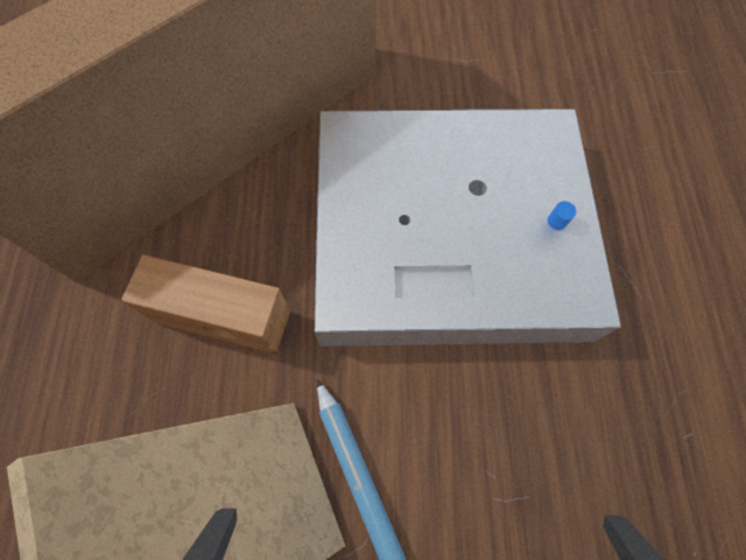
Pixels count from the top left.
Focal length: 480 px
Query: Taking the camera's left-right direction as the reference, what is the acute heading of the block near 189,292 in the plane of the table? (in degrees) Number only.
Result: 14
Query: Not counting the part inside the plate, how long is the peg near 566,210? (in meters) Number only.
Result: 0.01
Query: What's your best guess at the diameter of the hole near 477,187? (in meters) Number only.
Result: 0.01
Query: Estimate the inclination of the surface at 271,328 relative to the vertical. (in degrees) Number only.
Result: 1
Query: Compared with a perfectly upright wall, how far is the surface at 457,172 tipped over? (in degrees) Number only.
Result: 90
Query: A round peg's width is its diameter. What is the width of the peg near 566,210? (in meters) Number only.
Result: 0.01
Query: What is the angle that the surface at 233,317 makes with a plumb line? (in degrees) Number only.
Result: 90
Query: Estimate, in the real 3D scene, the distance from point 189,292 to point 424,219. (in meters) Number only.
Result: 0.11
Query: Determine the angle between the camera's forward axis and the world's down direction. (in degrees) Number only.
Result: 21
